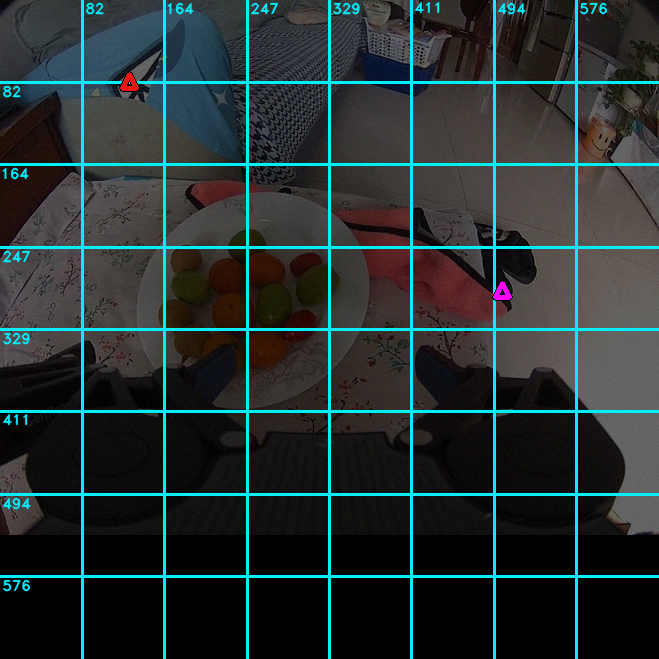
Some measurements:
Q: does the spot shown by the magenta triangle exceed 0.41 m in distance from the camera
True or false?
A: true
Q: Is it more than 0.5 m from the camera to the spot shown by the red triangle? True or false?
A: false
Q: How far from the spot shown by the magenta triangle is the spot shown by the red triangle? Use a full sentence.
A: The straight-line distance between the spot shown by the red triangle and the spot shown by the magenta triangle is 0.80 m.
